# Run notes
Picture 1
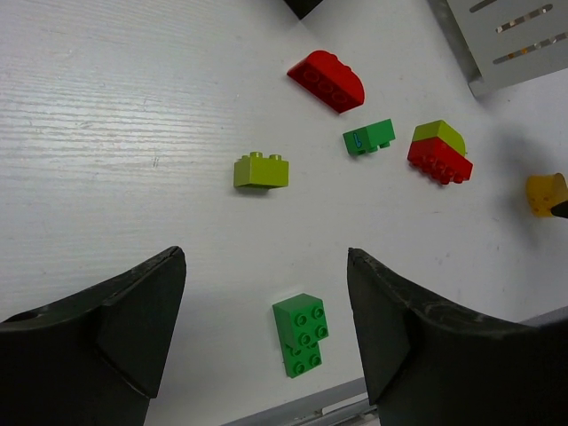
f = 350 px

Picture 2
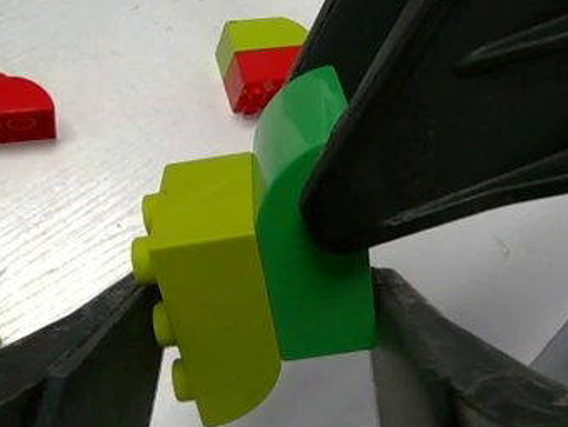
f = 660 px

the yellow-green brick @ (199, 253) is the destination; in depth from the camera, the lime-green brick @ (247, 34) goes closer
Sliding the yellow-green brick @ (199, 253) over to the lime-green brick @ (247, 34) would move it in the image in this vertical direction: up.
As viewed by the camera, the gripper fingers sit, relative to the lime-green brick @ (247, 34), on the right.
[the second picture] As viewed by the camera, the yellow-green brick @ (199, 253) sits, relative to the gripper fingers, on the left.
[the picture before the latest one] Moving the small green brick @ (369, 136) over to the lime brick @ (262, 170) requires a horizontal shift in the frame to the left.
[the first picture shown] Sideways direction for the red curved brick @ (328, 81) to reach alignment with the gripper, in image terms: left.
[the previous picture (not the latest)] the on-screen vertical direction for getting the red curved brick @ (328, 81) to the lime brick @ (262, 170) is down
